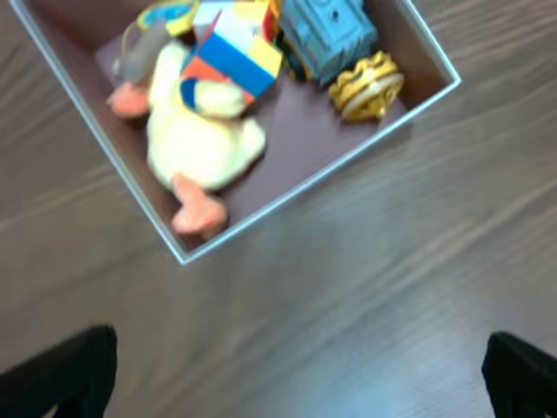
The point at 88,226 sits 316 mm from the camera.
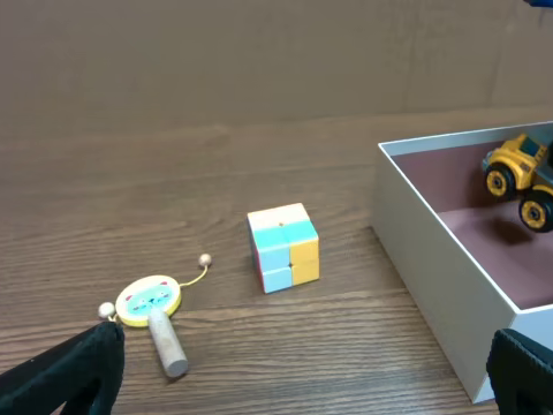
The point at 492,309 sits 192 mm from the camera.
